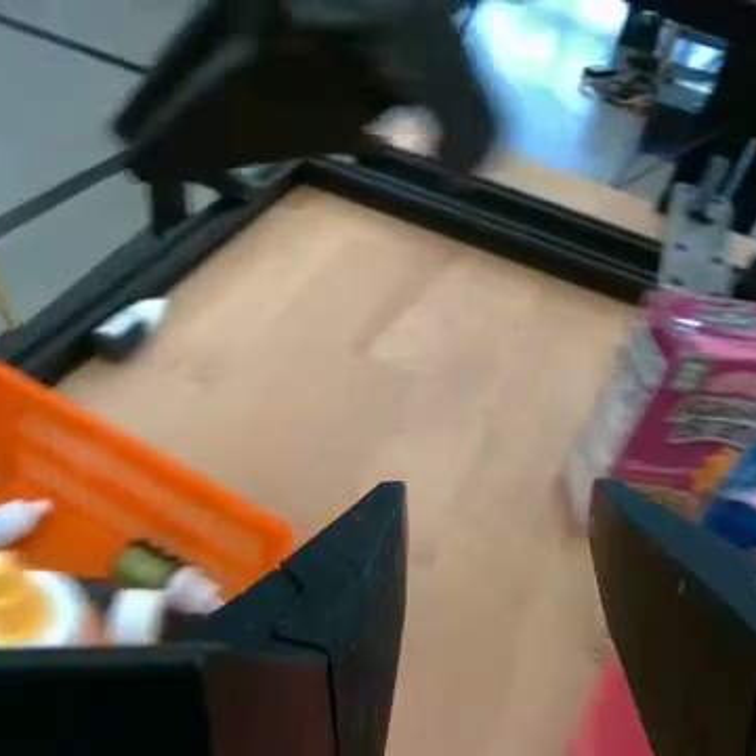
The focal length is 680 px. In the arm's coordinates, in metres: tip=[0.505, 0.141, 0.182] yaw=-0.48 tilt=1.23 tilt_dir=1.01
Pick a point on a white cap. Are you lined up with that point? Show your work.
White cap: pixel (135, 618)
Where the gripper would land if it went straight down: below the image
Gap right in the image ≈ -0.085 m
Gap up in the image ≈ 0.054 m
Image right, in the arm's axes = (cos(yaw), sin(yaw)) = (cos(-0.48), sin(-0.48)) = (0.887, -0.462)
Image up, in the arm's axes = (-sin(yaw), cos(yaw)) = (0.462, 0.887)
Move = gap right · image right + gap up · image up = -0.085 · (0.887, -0.462) + 0.054 · (0.462, 0.887) = (-0.050, 0.087) m
Goal = tip + move = (0.505, 0.141) + (-0.050, 0.087) = (0.455, 0.228) m
Distance to move = √((-0.050)² + 0.087²) = 0.100 m
Lined up (within 0.02 m)? 0.100 ≥ 0.02, so no
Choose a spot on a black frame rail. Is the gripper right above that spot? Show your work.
Black frame rail: pixel (498, 219)
Where the gripper would land if it went straight down: below the image
Gap right in the image ≈ 0.069 m
Gap up in the image ≈ 0.400 m
Image right, in the arm's axes = (cos(yaw), sin(yaw)) = (cos(-0.48), sin(-0.48)) = (0.887, -0.462)
Image up, in the arm's axes = (-sin(yaw), cos(yaw)) = (0.462, 0.887)
Move = gap right · image right + gap up · image up = 0.069 · (0.887, -0.462) + 0.400 · (0.462, 0.887) = (0.246, 0.323) m
Goal = tip + move = (0.505, 0.141) + (0.246, 0.323) = (0.751, 0.464) m
Distance to move = √(0.246² + 0.323²) = 0.406 m
Lined up (within 0.02 m)? 0.406 ≥ 0.02, so no
